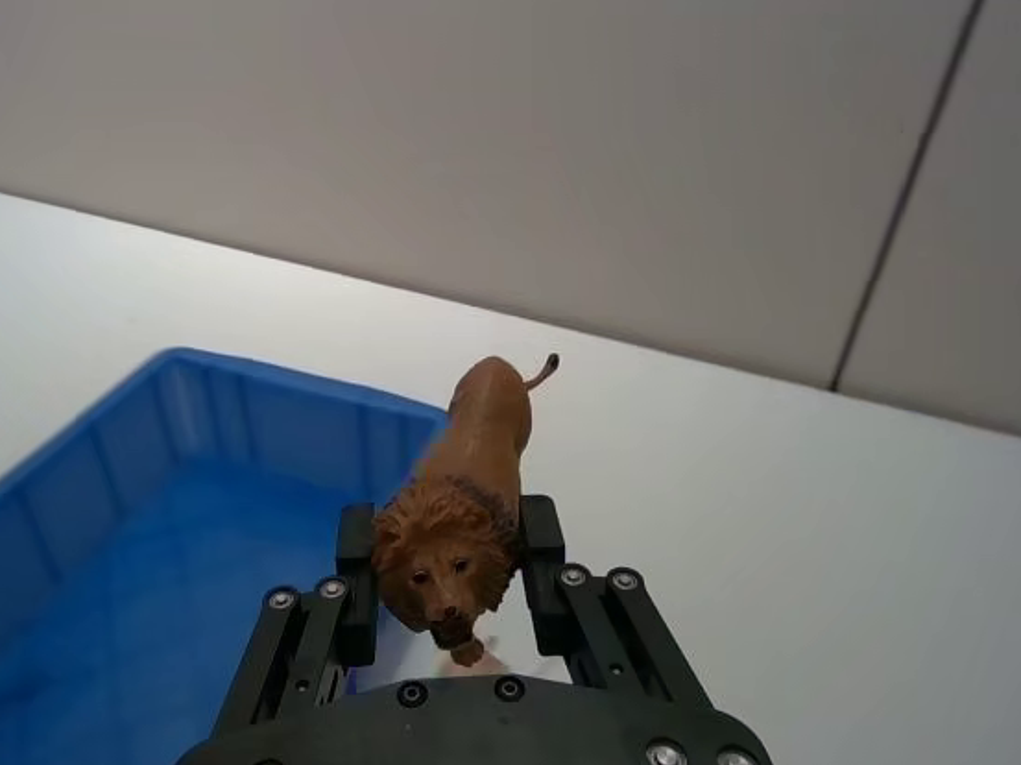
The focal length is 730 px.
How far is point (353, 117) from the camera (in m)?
0.564
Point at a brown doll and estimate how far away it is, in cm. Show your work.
Location: (477, 451)
Edges: (401, 488), (518, 512)
Apparent span = √((518 − 401)² + (512 − 488)²) = 119 px
Real span ≈ 2.6 cm
Distance from the camera = focal length × real span ÷ apparent span = 730 × 2.6 ÷ 119 = 15.9 cm
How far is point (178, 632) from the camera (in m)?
0.336
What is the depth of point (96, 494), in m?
0.367
